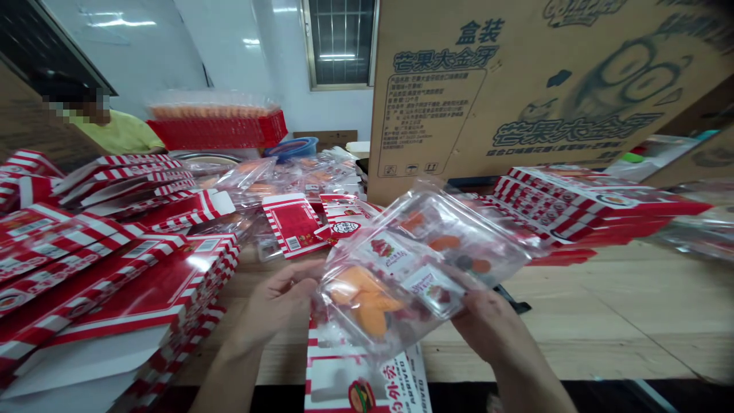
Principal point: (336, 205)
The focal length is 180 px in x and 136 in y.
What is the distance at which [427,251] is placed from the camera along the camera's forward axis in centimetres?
18.2

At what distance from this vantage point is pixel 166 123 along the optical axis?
2.205 ft

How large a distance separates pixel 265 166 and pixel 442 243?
1.950 ft

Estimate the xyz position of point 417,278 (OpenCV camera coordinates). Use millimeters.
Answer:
(81, 97, 180)

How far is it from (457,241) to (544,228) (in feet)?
1.141

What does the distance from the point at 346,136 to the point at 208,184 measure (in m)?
1.682

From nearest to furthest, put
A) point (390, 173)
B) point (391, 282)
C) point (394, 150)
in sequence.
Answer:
point (391, 282), point (394, 150), point (390, 173)

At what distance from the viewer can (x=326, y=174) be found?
72.0 cm

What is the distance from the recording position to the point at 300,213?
49.9 cm

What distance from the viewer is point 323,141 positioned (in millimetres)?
2011

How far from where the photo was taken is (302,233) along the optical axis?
1.544 ft

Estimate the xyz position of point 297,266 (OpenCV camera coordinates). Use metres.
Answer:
(-0.044, 0.090, 0.201)

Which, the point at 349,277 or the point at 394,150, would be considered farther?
the point at 394,150

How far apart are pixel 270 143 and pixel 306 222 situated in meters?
0.570

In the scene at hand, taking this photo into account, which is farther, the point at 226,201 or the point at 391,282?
the point at 226,201

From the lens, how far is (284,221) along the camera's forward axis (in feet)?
1.566

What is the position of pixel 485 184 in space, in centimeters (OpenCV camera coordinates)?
(44.8, -8.4, 54.3)

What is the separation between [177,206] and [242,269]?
0.261 meters

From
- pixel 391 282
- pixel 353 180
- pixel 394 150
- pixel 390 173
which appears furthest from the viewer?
pixel 353 180

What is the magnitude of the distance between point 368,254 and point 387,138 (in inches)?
14.45

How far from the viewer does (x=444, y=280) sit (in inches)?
6.93

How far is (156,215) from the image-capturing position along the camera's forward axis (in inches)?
16.62

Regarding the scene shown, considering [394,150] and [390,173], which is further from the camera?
[390,173]
